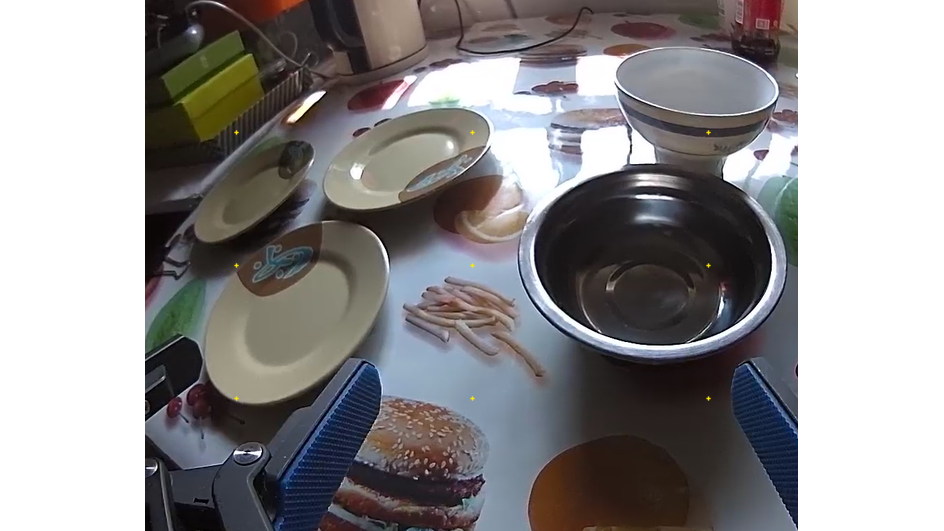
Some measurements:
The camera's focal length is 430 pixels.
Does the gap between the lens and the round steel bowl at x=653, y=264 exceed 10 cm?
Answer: yes
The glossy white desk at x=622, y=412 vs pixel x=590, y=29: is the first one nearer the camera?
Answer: yes
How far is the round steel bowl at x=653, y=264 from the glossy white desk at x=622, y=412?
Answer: 9.0 cm
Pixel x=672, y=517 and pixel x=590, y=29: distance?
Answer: 62.0 cm
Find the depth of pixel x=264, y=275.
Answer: 29.6 cm
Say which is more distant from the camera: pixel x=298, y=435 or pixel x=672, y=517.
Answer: pixel x=672, y=517
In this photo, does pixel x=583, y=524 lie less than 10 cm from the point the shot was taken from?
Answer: no
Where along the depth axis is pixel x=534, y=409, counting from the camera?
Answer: 18.7 cm
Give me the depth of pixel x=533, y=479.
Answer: 16.4 cm
